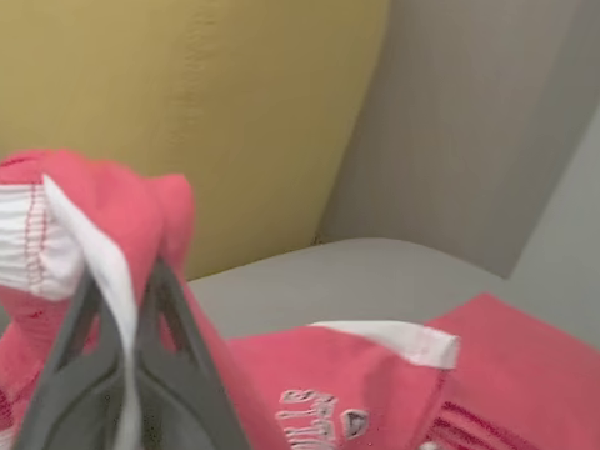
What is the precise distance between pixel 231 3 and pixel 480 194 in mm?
356

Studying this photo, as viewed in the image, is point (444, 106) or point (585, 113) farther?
point (585, 113)

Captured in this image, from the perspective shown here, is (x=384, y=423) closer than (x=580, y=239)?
Yes

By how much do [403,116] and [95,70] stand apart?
361 mm

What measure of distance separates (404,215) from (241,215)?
0.716 ft

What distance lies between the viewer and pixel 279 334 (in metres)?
0.344

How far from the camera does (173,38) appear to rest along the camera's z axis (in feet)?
1.660

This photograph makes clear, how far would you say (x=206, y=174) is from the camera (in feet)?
1.872

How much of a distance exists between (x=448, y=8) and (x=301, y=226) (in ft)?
0.914

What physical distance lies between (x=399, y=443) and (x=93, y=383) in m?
0.300

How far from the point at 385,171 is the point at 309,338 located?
1.490 feet

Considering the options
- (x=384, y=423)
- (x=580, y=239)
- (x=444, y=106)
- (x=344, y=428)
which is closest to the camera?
(x=344, y=428)

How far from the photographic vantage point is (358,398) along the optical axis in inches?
12.60

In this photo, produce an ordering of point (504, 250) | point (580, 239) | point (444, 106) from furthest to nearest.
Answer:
1. point (580, 239)
2. point (504, 250)
3. point (444, 106)

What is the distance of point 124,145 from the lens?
21.79 inches

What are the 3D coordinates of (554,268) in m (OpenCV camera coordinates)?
(0.333, 0.059, 0.947)

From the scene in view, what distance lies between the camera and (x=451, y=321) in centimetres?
45.7

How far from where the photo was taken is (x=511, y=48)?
67.4 cm

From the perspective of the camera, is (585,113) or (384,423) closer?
(384,423)

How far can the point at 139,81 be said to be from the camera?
0.527 metres

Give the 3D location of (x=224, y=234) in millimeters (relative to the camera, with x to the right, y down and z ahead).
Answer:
(-77, 10, 635)

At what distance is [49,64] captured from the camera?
594 mm

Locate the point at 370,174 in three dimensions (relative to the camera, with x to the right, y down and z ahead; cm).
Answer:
(8.0, -6.1, 78.4)
